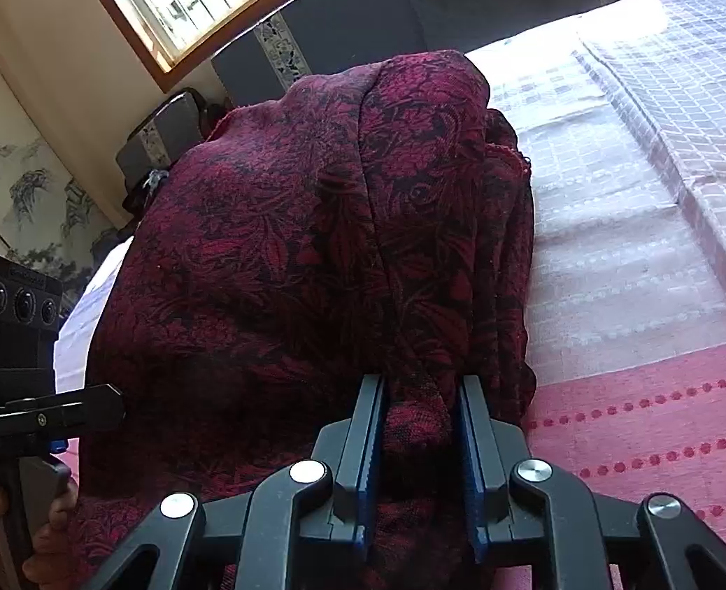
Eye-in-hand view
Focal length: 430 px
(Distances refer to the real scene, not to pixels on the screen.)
**Question:** Give an estimate of the distance between the spot at pixel (153, 443) and the spot at pixel (124, 36).
**Answer:** 192.6 cm.

**Question:** Let me know the depth of the spot at pixel (273, 396).
**Answer:** 13.1 cm.

**Question:** Of the two, the spot at pixel (124, 36) and the spot at pixel (394, 54), which one is farther back?
**Answer:** The spot at pixel (124, 36).

**Question:** Tell me which of the spot at pixel (709, 504) and the spot at pixel (479, 6) is more distant from the lens.
**Answer:** The spot at pixel (479, 6).

**Question:** Determine the distance from the spot at pixel (709, 504) to the spot at pixel (311, 286).
**Answer:** 13.6 cm.

**Question:** For this image, determine the depth of the spot at pixel (153, 443).
**Answer:** 14.2 cm.

